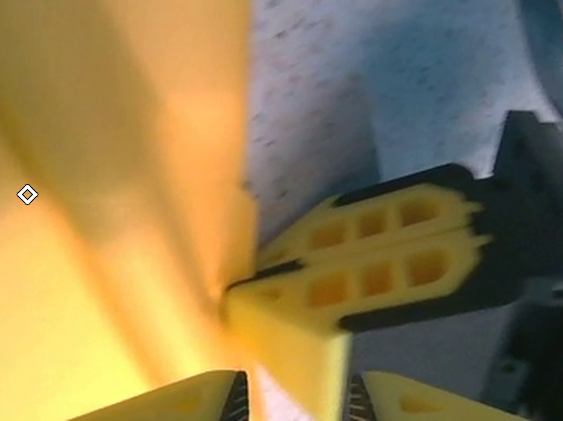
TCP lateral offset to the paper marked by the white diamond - left: 5.2 centimeters
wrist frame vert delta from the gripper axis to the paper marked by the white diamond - up: 1.8 centimeters
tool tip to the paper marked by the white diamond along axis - 3.2 centimeters
